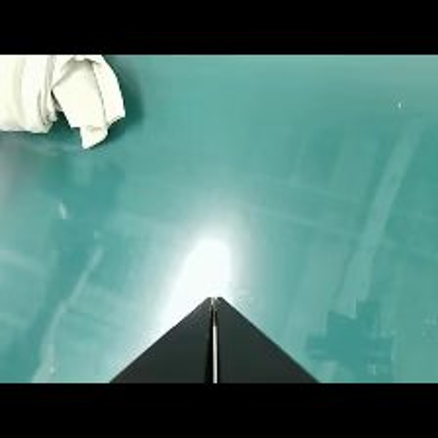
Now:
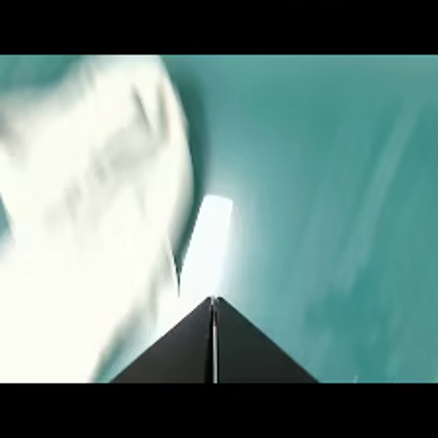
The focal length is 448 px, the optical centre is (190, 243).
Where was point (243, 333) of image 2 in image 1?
on the gripper
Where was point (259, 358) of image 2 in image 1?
on the gripper
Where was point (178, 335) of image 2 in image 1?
on the gripper
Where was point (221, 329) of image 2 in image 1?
on the gripper
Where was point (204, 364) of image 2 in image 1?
on the gripper
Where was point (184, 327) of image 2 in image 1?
on the gripper
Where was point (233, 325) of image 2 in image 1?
on the gripper
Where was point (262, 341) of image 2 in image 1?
on the gripper
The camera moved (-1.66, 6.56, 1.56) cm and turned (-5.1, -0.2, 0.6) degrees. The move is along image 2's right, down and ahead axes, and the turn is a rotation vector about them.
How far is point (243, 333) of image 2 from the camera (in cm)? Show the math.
Match in image 1: it moves with the camera, so can't triangulate
Estimated depth: about 13.5 cm
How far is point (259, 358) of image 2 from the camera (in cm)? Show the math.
Match in image 1: it moves with the camera, so can't triangulate
Estimated depth: about 11.7 cm
